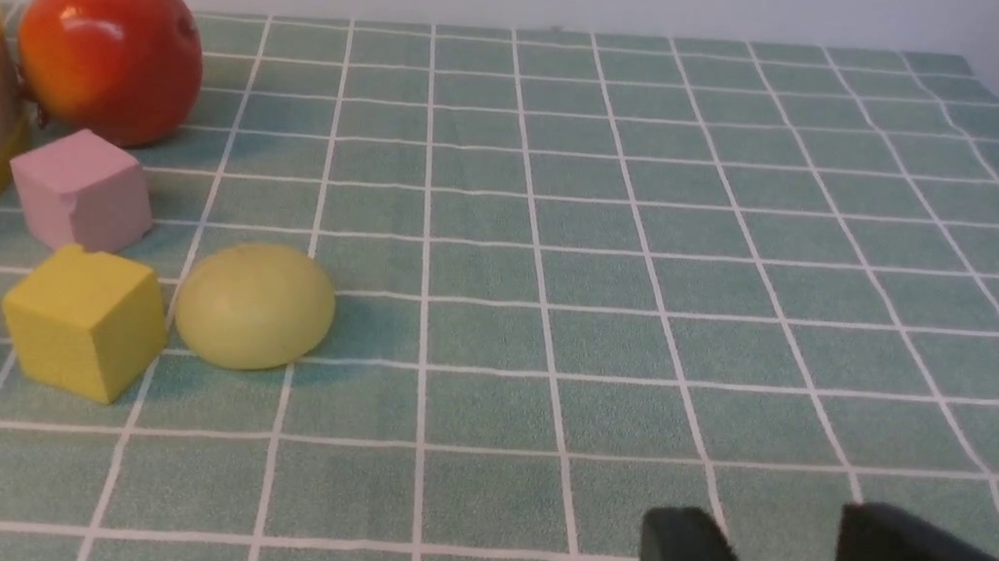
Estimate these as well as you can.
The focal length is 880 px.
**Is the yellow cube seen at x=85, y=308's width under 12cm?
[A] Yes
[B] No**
[A] Yes

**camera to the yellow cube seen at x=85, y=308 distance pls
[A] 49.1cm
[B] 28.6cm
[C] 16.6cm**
[B] 28.6cm

